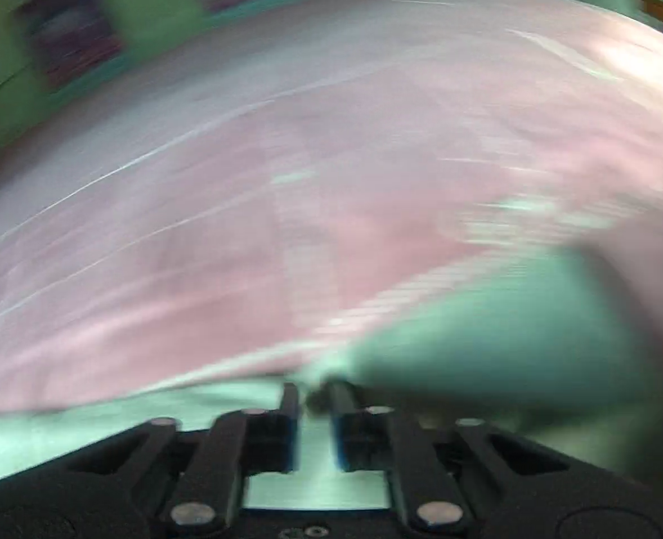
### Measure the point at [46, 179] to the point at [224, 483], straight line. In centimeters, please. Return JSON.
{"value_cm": 65.7}

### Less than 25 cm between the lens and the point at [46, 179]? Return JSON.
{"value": false}

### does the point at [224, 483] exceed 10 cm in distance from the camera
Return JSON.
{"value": false}

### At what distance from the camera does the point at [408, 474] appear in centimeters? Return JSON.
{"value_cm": 6.8}

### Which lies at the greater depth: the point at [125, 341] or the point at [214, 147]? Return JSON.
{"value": "point at [214, 147]"}

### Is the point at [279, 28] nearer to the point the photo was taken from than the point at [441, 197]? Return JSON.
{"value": false}

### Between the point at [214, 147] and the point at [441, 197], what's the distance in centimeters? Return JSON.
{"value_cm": 23.8}

